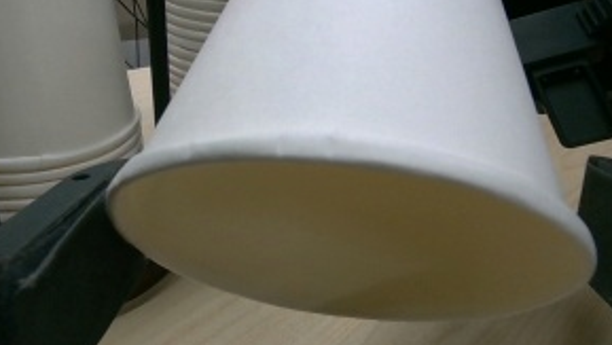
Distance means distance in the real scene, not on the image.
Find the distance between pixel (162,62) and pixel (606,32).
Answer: ~151 mm
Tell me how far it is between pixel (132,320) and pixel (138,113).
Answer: ~81 mm
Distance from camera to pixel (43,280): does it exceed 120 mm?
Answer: nope
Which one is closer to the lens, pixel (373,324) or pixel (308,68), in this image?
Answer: pixel (308,68)
